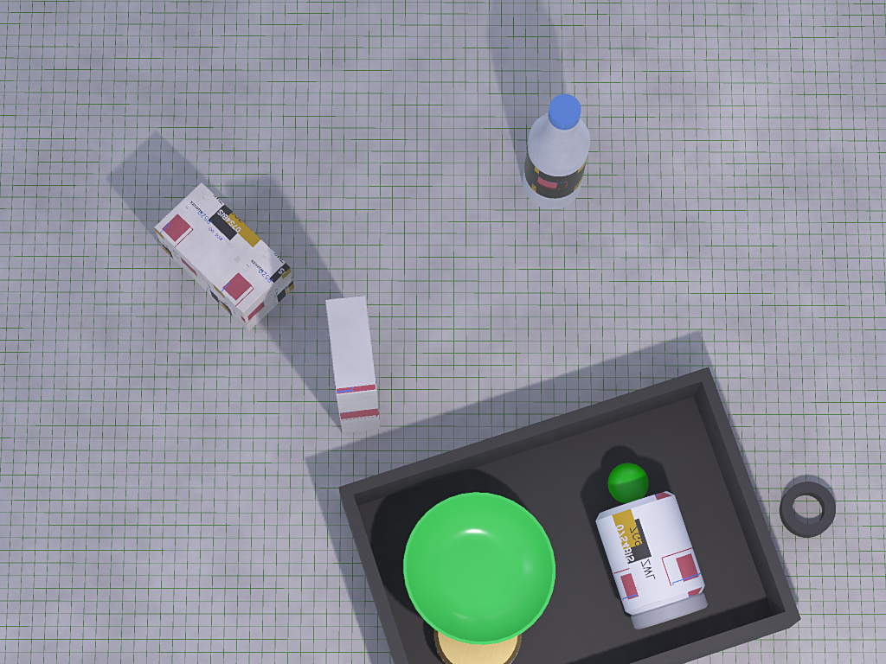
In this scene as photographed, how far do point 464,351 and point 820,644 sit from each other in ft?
1.50

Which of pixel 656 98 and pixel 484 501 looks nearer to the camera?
pixel 484 501

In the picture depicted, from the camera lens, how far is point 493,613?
2326 millimetres

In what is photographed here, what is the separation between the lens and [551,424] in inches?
92.09

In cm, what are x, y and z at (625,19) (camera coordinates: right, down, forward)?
(19.0, -32.7, 251.7)

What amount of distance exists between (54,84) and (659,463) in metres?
0.73

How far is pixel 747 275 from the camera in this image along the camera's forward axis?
245.4 cm

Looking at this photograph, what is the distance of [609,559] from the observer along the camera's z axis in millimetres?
2311

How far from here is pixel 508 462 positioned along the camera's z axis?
2403 mm

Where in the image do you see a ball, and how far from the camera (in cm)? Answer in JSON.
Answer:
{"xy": [628, 482], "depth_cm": 234.2}

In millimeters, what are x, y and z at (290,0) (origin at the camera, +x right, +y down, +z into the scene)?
(-160, -347, 2518)

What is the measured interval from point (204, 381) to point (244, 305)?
0.11 m

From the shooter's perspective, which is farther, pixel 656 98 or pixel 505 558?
pixel 656 98

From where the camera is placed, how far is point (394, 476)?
7.630 feet

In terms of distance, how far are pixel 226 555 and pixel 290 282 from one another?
0.28 meters

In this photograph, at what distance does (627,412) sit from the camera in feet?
7.83

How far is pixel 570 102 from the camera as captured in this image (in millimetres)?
2252
